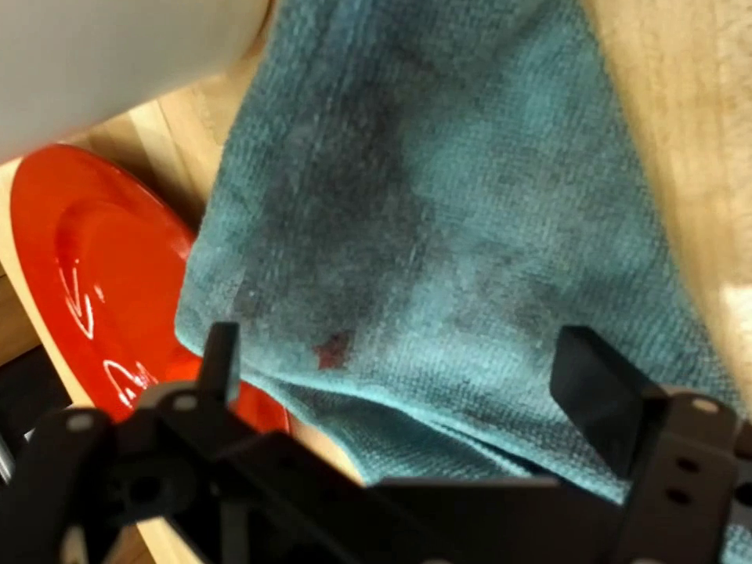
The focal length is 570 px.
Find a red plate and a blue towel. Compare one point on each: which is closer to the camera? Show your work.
Red plate: at (101, 237), depth ≈ 36.3 cm
Blue towel: at (432, 225), depth ≈ 16.1 cm
Depths: 16.1 < 36.3
Closer to the camera: blue towel
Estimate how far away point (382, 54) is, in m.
0.134
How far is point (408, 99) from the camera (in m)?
0.142
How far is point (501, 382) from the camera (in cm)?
17.0
